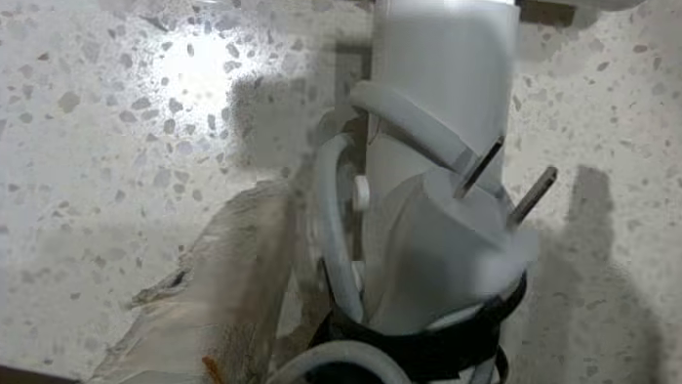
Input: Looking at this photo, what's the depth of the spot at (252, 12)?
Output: Maybe 161 millimetres.
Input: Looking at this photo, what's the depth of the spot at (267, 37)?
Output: Maybe 162 millimetres.
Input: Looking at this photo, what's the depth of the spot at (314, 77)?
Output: Maybe 164 millimetres.
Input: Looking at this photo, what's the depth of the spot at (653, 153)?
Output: Maybe 173 millimetres.
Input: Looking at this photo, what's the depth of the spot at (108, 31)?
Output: Maybe 156 millimetres.
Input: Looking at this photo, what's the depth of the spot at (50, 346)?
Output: Maybe 163 millimetres.
